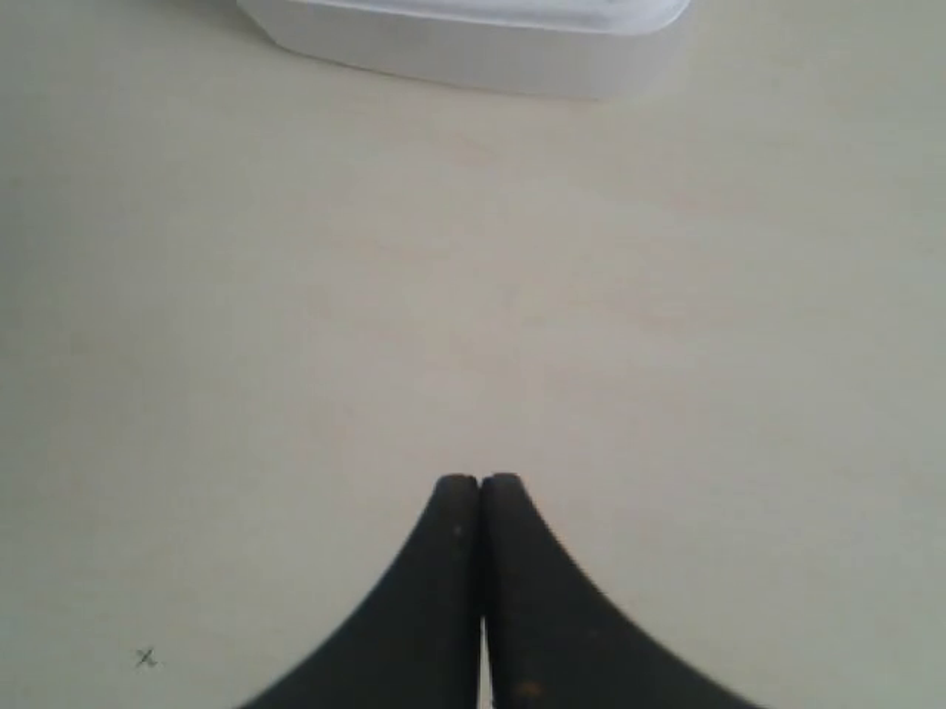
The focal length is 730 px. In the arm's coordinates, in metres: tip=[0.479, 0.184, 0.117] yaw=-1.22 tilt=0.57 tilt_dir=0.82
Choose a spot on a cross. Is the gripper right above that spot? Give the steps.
Cross: pixel (144, 656)
Where the gripper would land: (584, 478)
Error right in the image ≈ -0.177 m
Error up in the image ≈ -0.077 m
Image right, in the arm's axes = (cos(yaw), sin(yaw)) = (cos(-1.22), sin(-1.22)) = (0.344, -0.939)
Image up, in the arm's axes = (-sin(yaw), cos(yaw)) = (0.939, 0.344)
Move = error right × image right + error up × image up = -0.177 × (0.344, -0.939) + (-0.077) × (0.939, 0.344) = (-0.133, 0.140) m
New position = tip + move = (0.479, 0.184) + (-0.133, 0.140) = (0.346, 0.324) m
Distance to move = √((-0.133)² + 0.140²) = 0.193 m
Lined up (within 0.02 m)? 0.193 ≥ 0.02, so no
